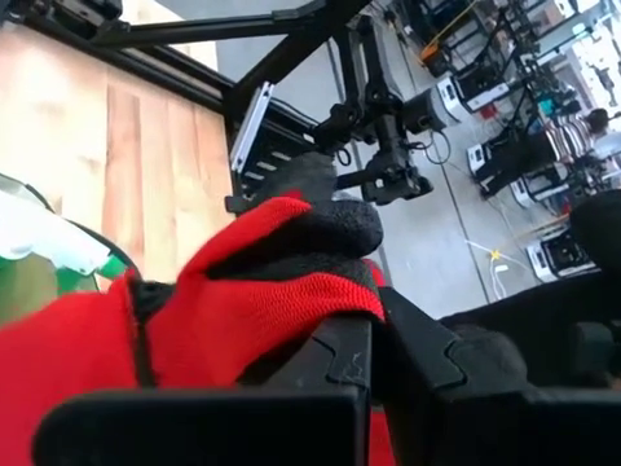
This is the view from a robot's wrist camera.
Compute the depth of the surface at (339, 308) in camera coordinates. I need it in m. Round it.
Approx. 0.09 meters.
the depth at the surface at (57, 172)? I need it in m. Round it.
Approx. 0.49 meters.
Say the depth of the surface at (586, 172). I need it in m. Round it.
Approx. 4.54 meters.
